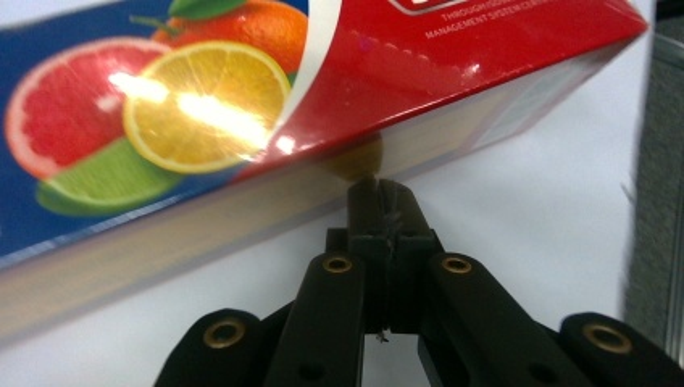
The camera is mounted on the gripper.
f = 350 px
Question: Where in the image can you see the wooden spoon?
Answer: not found

Question: Let me know the depth of the box at x=200, y=121. Measure in millimetres.
Answer: roughly 92 millimetres

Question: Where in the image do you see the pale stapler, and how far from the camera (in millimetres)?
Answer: no pale stapler in view

